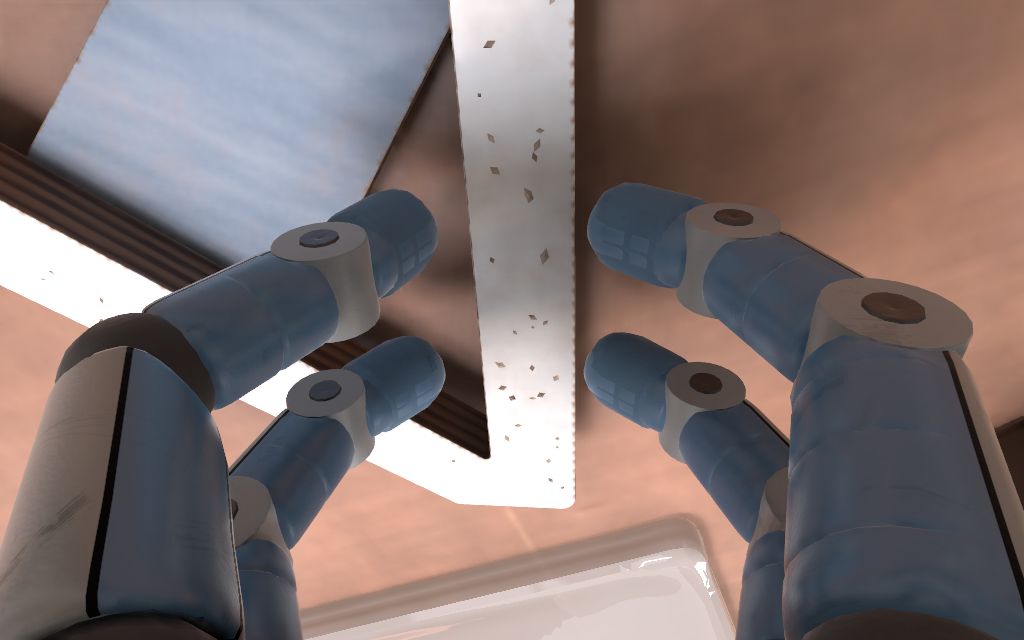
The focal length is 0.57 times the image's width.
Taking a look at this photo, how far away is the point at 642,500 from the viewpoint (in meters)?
0.226

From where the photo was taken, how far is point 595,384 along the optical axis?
0.138 meters

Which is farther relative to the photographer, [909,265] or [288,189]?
[909,265]

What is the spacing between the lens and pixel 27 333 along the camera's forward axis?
0.628 feet

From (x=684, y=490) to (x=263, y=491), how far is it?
16.4cm

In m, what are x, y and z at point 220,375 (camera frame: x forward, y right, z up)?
(0.083, -0.040, -0.008)

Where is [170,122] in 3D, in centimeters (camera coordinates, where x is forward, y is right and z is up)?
(14.3, -8.2, 4.7)

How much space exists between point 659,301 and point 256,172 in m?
0.116

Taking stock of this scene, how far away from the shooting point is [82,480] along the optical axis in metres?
0.055

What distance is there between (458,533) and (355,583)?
0.188 feet

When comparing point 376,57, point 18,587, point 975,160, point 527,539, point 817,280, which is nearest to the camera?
point 18,587

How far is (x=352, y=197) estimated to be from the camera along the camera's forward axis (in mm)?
152

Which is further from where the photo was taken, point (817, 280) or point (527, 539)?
point (527, 539)

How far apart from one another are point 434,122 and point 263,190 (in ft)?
0.153

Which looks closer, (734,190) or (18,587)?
(18,587)

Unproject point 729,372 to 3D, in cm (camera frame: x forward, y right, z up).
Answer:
(12.8, 4.6, -1.1)

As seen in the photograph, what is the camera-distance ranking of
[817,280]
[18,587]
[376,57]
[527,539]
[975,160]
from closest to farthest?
[18,587]
[817,280]
[376,57]
[975,160]
[527,539]

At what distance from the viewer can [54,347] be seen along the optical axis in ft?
0.637

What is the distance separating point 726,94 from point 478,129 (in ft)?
0.219

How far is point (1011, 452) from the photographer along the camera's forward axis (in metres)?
0.193

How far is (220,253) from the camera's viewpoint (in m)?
0.161

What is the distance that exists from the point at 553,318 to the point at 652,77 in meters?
0.064

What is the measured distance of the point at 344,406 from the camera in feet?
0.400
